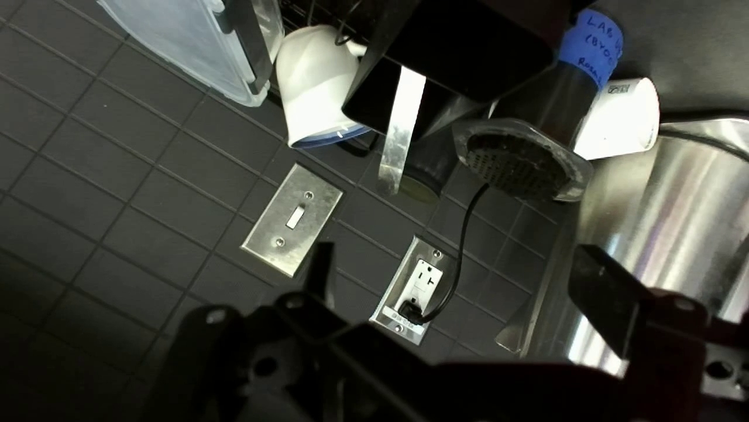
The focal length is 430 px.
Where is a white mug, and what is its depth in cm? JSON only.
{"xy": [316, 82], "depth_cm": 37.1}
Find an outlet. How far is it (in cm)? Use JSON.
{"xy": [423, 281], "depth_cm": 50.5}
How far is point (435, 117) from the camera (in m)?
0.258
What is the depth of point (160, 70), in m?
0.460
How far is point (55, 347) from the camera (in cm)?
41.7
